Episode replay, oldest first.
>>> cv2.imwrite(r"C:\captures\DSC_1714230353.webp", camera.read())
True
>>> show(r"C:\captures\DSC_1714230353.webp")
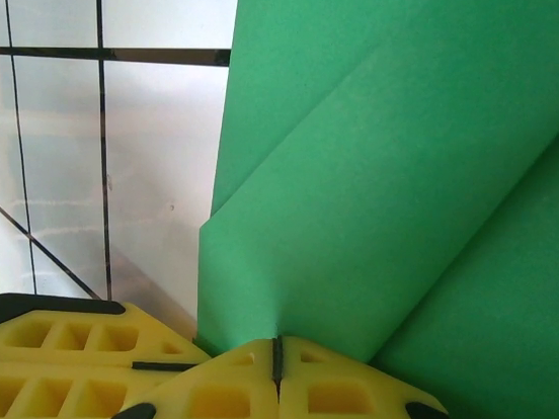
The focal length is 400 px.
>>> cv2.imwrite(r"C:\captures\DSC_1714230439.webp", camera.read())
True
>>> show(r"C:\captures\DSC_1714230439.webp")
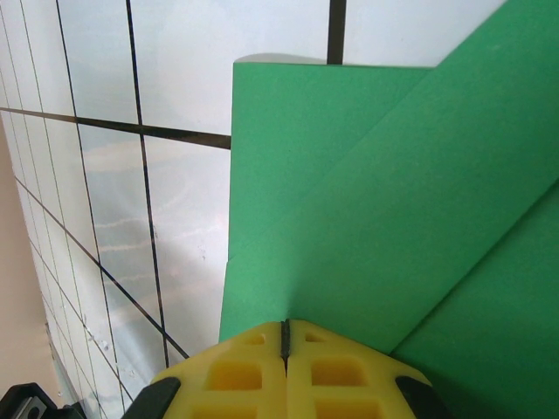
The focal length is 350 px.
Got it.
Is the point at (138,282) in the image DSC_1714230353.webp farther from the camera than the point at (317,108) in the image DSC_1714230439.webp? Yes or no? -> Yes
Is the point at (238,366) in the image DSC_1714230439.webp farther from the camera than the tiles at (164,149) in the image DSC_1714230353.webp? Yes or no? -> No
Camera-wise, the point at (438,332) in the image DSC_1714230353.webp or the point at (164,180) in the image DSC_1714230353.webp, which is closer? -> The point at (438,332) in the image DSC_1714230353.webp
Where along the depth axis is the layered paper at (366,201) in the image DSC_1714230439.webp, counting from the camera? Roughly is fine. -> Approx. 3 inches
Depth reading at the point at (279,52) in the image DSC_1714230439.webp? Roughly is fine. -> Approx. 3 inches
